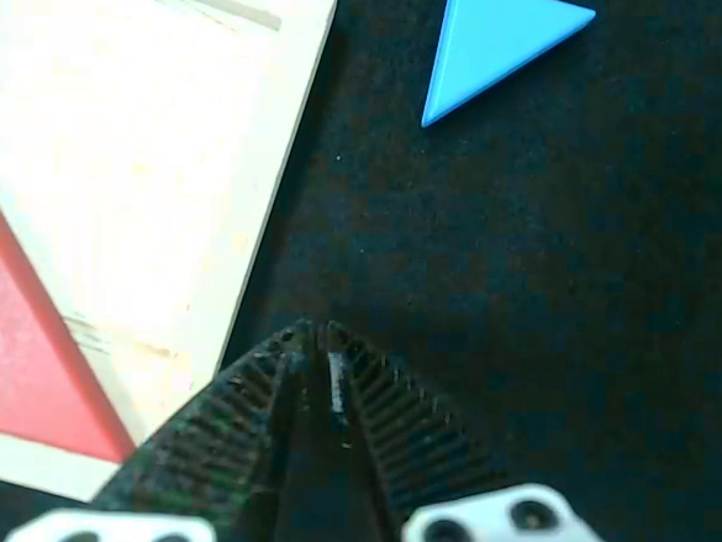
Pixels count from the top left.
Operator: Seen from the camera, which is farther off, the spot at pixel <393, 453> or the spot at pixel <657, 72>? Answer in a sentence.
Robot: Comparing how far the spot at pixel <393, 453> and the spot at pixel <657, 72> are from the camera, the farther is the spot at pixel <657, 72>.
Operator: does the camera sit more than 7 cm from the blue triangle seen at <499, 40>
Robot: Yes
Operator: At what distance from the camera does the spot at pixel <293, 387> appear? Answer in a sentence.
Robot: In camera coordinates, the spot at pixel <293, 387> has a depth of 11.4 cm.
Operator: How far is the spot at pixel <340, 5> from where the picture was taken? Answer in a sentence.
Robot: From the viewpoint of this photo, the spot at pixel <340, 5> is 13.2 cm away.
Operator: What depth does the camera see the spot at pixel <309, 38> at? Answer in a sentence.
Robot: The z-distance from the camera to the spot at pixel <309, 38> is 13.1 cm.
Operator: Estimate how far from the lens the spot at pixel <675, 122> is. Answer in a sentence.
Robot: From the viewpoint of this photo, the spot at pixel <675, 122> is 14.0 cm away.
